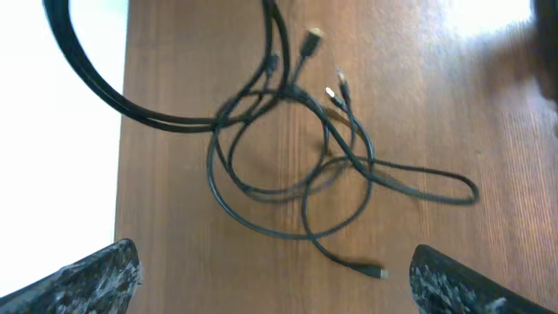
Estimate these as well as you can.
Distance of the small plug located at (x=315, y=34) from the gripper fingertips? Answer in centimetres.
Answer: 42.8 cm
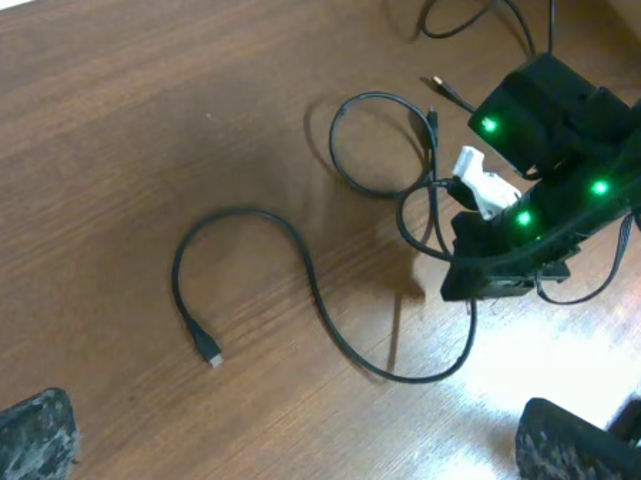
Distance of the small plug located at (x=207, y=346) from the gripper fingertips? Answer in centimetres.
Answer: 33.6 cm
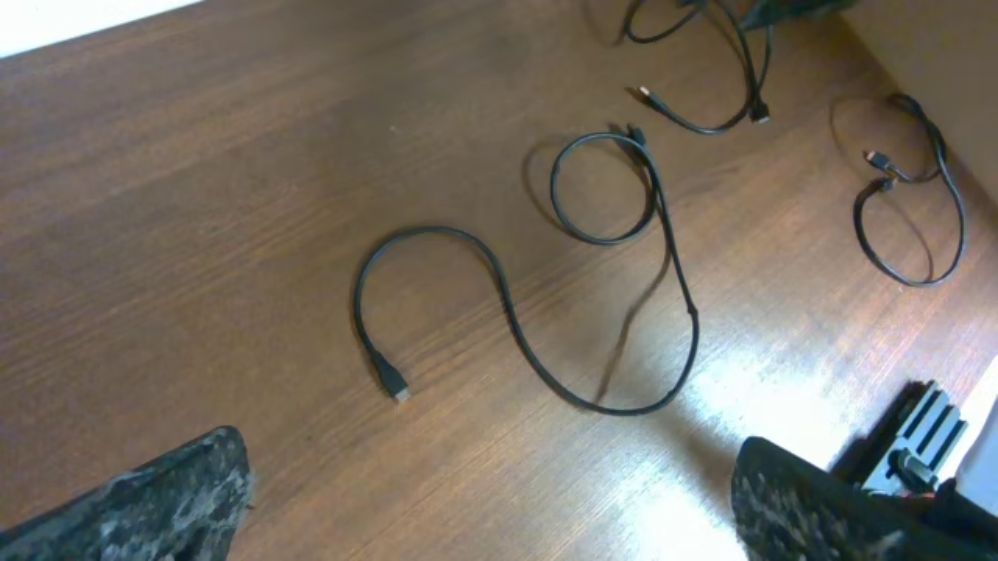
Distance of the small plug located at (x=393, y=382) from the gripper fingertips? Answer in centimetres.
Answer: 33.7 cm
